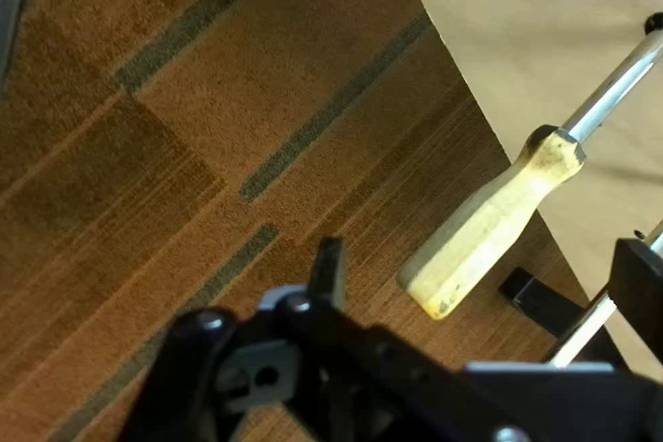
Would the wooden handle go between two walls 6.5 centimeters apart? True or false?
True.
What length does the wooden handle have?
12.3 centimeters.
